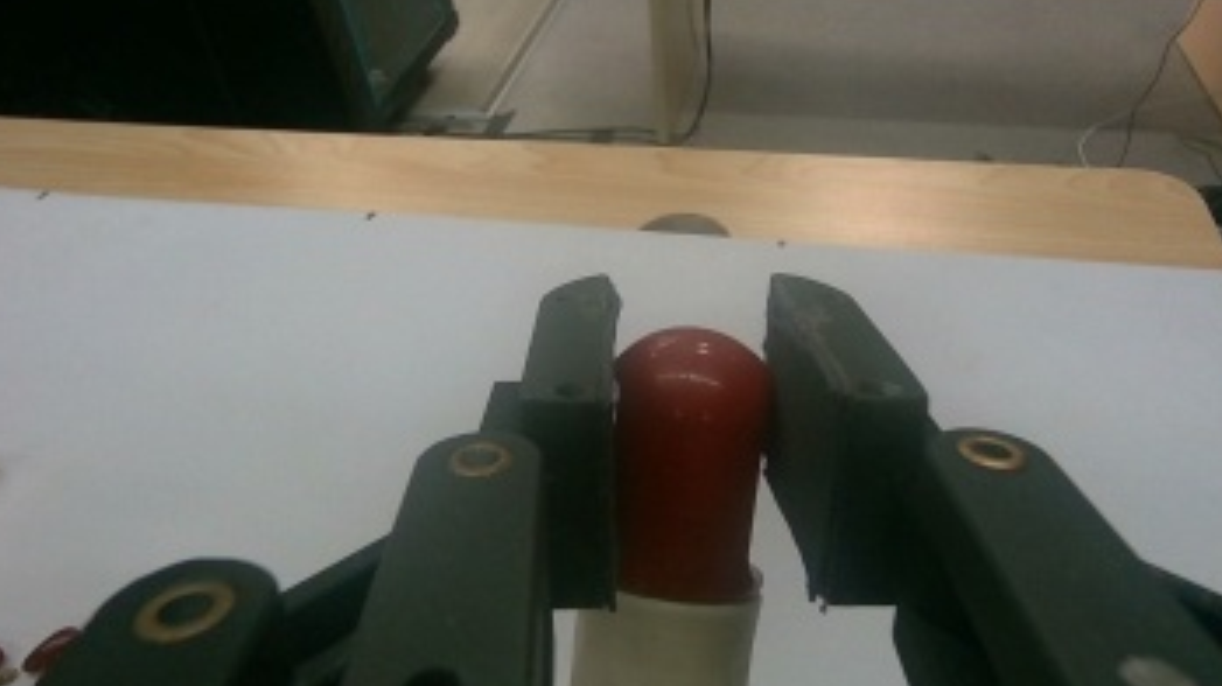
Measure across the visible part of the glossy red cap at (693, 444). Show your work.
True size ≈ 3.3 cm
Opposite edges: (693, 330), (693, 600)
Size in the image = 600 - 330 = 270 px
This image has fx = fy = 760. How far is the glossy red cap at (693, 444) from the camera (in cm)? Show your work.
Depth = focal length · true size / size in the image = 760 · 3.3 / 270 = 9.3 cm
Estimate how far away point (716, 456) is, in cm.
9.2
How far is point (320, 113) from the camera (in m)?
1.422
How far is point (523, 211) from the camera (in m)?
0.402
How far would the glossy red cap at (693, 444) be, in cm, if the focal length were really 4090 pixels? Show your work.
Depth = focal length · true size / size in the image = 4090 · 3.3 / 270 = 50.0 cm
